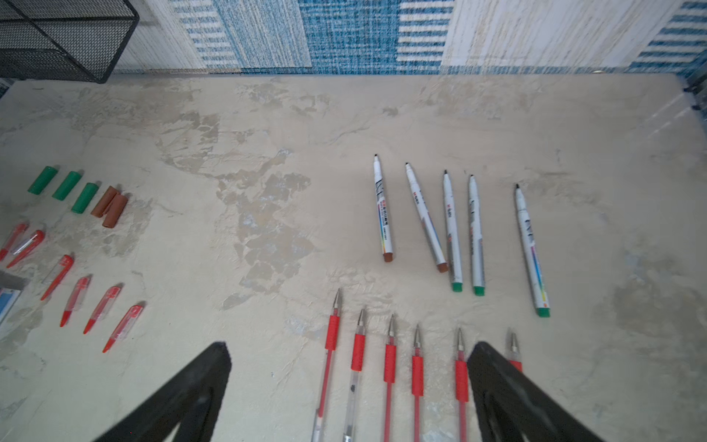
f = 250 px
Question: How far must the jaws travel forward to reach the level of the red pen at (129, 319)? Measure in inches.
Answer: About 5.4 in

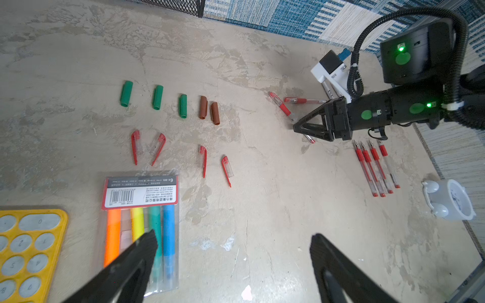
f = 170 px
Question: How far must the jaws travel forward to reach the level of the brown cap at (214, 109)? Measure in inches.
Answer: About 10.1 in

